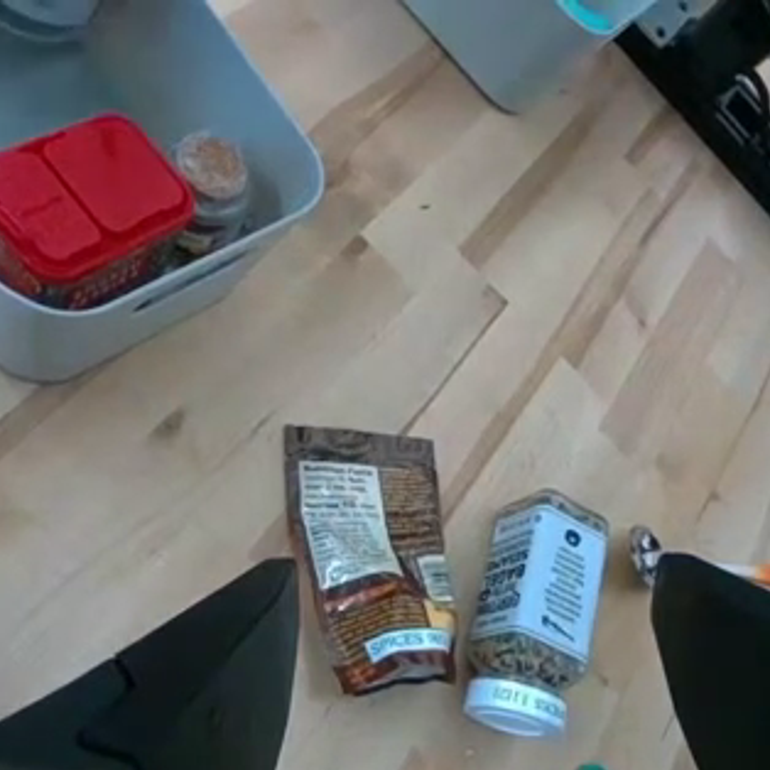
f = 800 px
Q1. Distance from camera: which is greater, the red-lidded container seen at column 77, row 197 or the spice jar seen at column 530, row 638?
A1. spice jar

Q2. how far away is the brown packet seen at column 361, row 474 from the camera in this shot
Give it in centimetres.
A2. 37.5

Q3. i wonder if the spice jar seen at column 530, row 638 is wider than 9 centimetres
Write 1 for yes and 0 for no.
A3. 0

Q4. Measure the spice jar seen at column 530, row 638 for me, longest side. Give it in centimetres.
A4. 11.1

